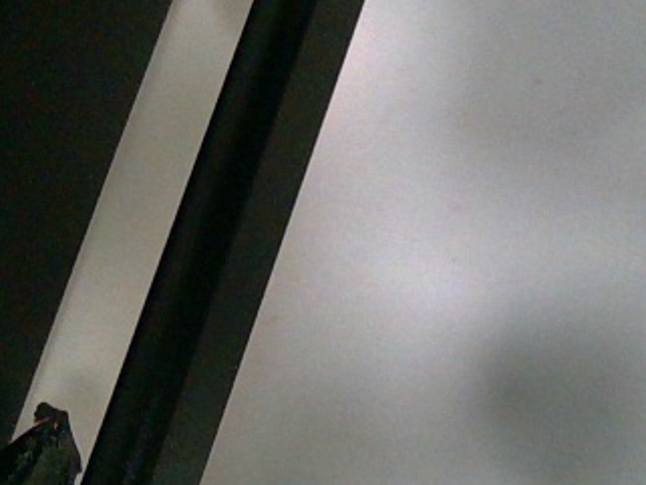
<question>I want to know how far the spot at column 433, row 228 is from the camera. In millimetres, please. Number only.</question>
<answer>249</answer>
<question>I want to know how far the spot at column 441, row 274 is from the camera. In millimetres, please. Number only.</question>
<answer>245</answer>
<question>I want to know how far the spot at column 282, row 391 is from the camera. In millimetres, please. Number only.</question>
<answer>252</answer>
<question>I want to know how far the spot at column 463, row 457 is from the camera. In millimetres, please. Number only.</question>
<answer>230</answer>
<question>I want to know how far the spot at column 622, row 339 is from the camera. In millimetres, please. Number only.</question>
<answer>225</answer>
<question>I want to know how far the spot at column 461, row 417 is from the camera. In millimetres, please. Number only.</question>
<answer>233</answer>
